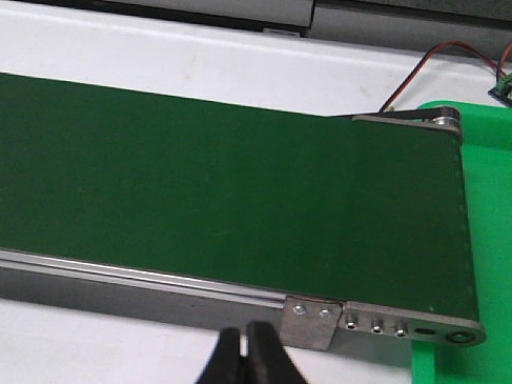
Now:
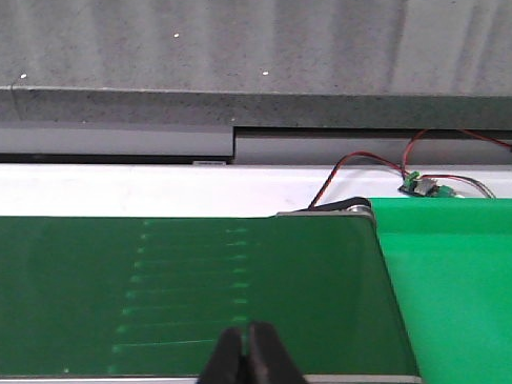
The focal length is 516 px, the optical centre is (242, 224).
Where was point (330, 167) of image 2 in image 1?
[417, 55]
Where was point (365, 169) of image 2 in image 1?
[456, 62]
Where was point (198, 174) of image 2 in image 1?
[268, 46]
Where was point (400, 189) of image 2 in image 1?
[490, 92]
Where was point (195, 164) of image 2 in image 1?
[265, 32]
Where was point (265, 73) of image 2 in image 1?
out of view
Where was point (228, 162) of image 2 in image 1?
[303, 34]
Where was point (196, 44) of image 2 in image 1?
out of view
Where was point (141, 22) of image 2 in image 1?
out of view
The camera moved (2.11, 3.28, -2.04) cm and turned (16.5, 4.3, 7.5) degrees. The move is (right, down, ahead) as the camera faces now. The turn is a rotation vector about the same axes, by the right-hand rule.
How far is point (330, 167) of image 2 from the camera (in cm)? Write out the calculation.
Same point in image 1: (417, 55)
Lens distortion: small
With the camera's turn undone = (417, 55) rotated by (-16.5, -4.3, -7.5) degrees = (354, 194)
Parallax in y = 194 - 167 = 27 px
Pixels from centre = 194 - 224 = -30 px
Depth = (focal length * move down - pixels from centre * move ahead) / parallax = (516 * 3.28 - (-30) * (-2.04)) / 27 = (1692.48 - 61.2) / 27 = 1631.28 / 27 = 60.4 cm
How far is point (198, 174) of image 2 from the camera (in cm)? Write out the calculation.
Same point in image 1: (268, 46)
Lens distortion: small
With the camera's turn undone = (268, 46) rotated by (-16.5, -4.3, -7.5) degrees = (216, 202)
Parallax in y = 202 - 174 = 28 px
Pixels from centre = 202 - 224 = -22 px
Depth = (focal length * move down - pixels from centre * move ahead) / parallax = (516 * 3.28 - (-22) * (-2.04)) / 28 = (1692.48 - 44.88) / 28 = 1647.6 / 28 = 58.8 cm
